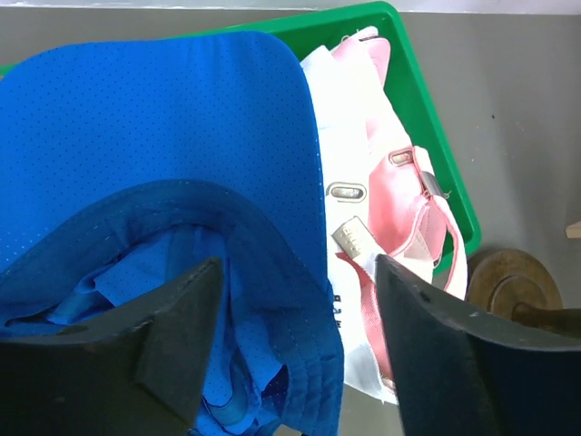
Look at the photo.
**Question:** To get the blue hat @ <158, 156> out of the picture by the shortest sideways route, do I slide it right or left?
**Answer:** Left.

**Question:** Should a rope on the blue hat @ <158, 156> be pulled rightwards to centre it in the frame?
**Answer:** Yes.

